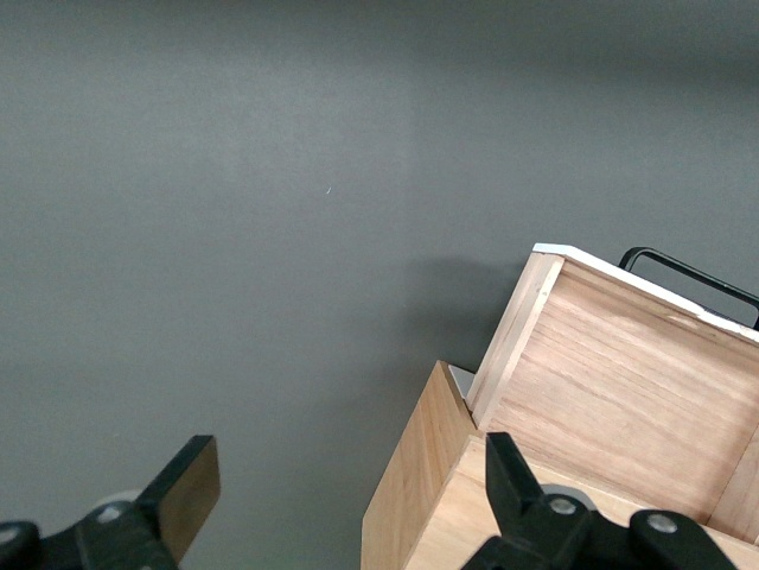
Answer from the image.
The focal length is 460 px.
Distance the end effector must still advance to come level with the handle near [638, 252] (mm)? 277 mm
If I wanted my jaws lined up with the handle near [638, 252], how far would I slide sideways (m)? right 0.252 m
